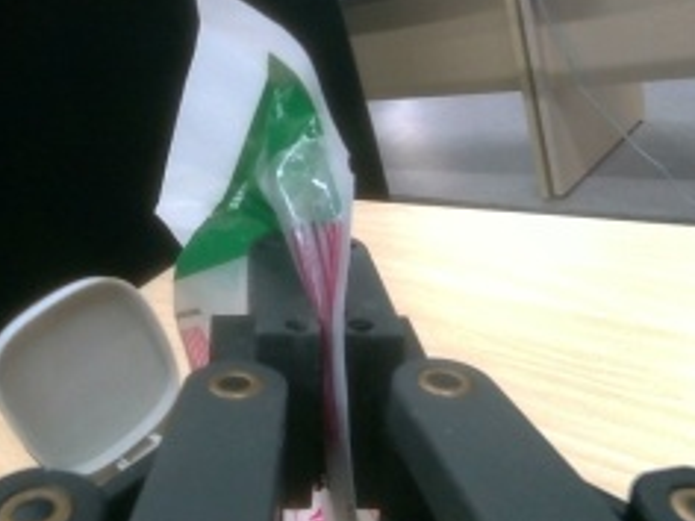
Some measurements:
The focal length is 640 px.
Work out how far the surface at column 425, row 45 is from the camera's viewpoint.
181.1 cm
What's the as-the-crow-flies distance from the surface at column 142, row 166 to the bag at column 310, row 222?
128.0 cm
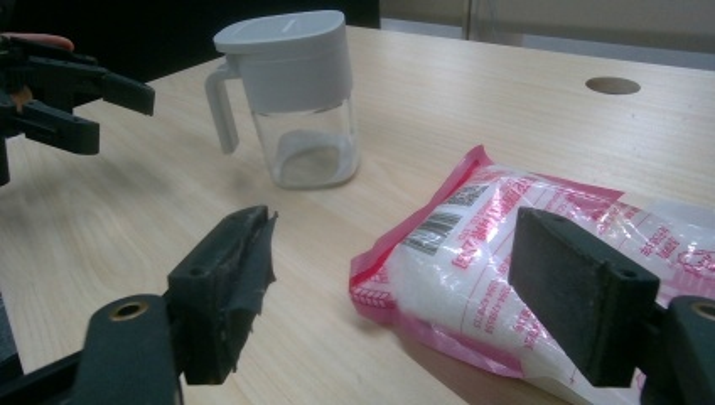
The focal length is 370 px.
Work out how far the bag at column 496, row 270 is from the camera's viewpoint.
15.5 cm
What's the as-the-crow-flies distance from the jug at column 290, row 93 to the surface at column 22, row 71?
19.8 cm
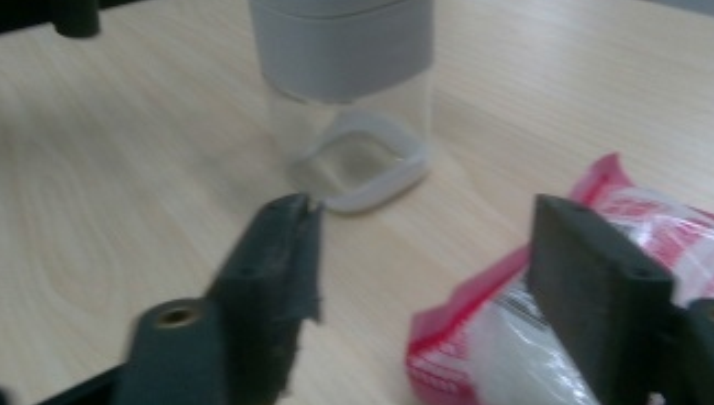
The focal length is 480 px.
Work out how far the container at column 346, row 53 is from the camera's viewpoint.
19.0 cm
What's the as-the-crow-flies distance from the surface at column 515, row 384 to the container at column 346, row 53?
13.4 cm
